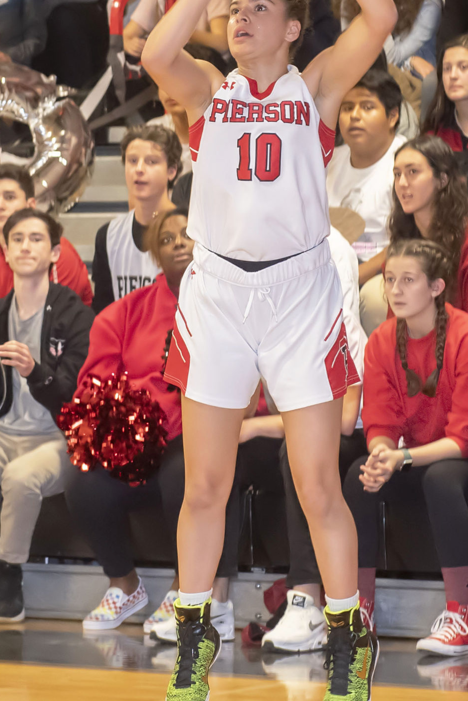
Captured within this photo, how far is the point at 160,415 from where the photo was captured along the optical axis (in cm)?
937

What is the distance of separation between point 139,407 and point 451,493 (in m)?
1.25

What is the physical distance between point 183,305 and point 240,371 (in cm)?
29

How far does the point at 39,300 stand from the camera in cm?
1041

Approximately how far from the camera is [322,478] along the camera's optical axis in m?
6.41

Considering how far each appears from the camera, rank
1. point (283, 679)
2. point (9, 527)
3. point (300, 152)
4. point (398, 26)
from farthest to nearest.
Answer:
point (398, 26), point (9, 527), point (283, 679), point (300, 152)

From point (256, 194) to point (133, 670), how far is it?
6.62 ft

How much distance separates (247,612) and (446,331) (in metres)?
1.14

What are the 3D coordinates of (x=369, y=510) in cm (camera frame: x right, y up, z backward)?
(41, -48, -871)

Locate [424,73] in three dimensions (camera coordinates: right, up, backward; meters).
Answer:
(0.81, 1.18, -12.23)

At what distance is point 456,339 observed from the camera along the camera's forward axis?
353 inches

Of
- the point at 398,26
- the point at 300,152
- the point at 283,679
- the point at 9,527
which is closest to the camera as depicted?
the point at 300,152

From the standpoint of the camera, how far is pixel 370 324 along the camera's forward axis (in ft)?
33.4

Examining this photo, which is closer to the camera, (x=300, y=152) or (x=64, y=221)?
(x=300, y=152)

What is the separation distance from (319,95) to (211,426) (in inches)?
32.9

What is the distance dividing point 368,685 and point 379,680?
1.12 meters

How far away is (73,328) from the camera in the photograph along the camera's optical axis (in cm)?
1024

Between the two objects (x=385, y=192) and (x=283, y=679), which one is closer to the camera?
(x=283, y=679)

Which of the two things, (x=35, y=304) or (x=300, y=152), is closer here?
(x=300, y=152)

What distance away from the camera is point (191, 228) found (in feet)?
22.0

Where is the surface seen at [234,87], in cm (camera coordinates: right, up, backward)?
(0, 61, -663)

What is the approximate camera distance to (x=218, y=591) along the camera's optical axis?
9059mm

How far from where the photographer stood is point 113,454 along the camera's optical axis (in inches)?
360
